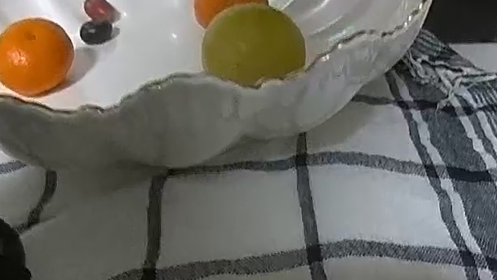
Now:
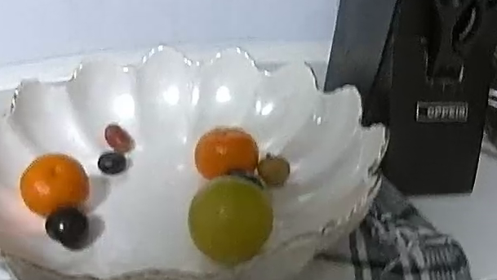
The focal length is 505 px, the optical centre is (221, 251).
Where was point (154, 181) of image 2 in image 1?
[147, 44]
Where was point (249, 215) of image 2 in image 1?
[277, 38]
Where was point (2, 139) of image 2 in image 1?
out of view
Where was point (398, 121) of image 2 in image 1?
out of view
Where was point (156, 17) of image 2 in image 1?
out of view
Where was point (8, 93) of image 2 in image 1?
out of view
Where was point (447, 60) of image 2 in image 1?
out of view
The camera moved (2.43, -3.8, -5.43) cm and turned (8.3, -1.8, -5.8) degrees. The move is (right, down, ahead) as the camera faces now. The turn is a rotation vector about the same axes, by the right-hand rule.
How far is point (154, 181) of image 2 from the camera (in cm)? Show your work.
Same point in image 1: (147, 44)
Lens distortion: too large to triangulate
Depth ≈ 36.5 cm
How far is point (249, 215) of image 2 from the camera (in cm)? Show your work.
Same point in image 1: (277, 38)
Lens distortion: too large to triangulate
Depth ≈ 26.8 cm
